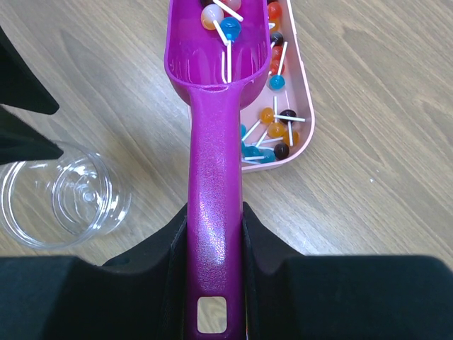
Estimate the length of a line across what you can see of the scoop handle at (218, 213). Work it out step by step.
Actual size ~ 2.2 cm
Endpoints: (187, 213), (241, 213)
Size in pixels = 241 - 187 = 54 px
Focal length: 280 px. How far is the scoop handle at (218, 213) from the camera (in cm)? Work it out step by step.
Depth = focal length * actual size / size in pixels = 280 * 2.2 / 54 = 11.4 cm
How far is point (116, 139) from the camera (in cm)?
27.2
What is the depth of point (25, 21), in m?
0.290
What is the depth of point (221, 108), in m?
0.126
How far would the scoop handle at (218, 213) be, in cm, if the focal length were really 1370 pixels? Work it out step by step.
Depth = focal length * actual size / size in pixels = 1370 * 2.2 / 54 = 55.8 cm
